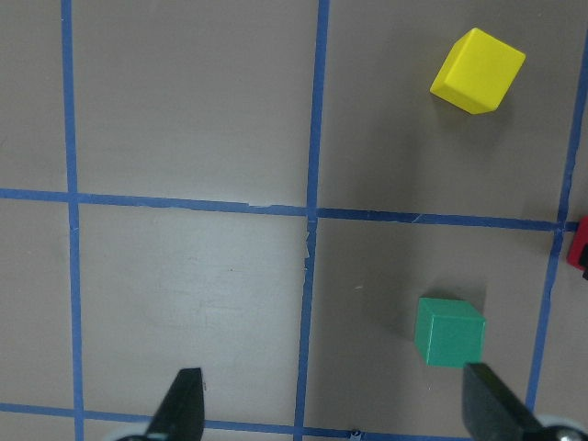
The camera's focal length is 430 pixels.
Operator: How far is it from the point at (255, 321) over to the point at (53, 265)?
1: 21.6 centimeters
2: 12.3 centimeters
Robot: 1
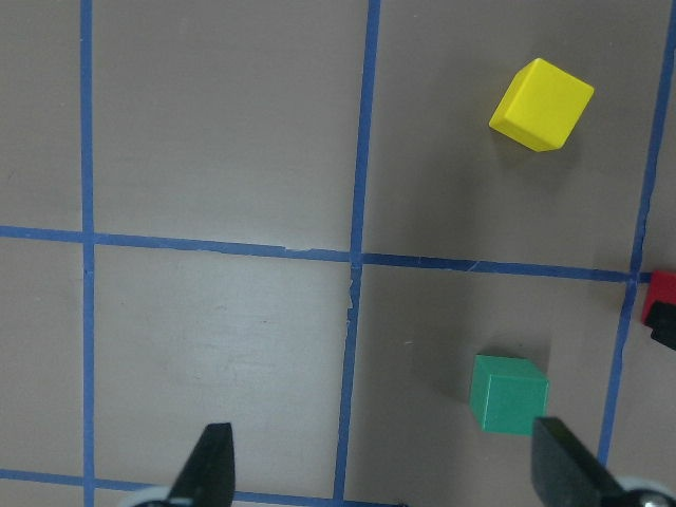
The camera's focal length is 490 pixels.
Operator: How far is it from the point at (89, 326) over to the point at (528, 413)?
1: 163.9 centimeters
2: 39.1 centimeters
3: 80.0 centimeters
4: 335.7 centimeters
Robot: 2
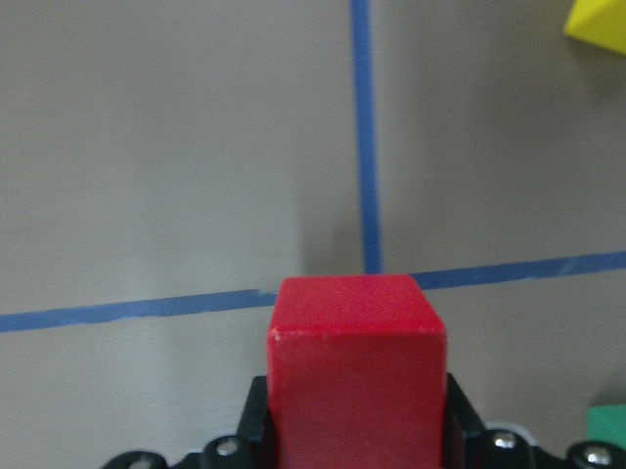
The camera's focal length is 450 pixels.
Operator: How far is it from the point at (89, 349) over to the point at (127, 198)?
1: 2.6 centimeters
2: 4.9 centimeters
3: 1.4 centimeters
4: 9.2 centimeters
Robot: 4
